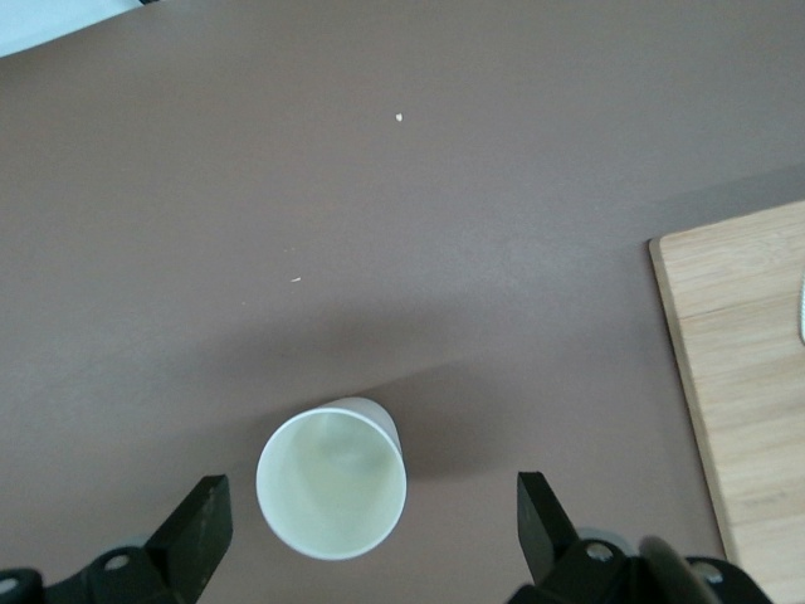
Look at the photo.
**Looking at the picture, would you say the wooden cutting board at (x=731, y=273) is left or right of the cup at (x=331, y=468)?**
right

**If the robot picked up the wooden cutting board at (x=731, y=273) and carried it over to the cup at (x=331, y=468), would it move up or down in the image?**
down

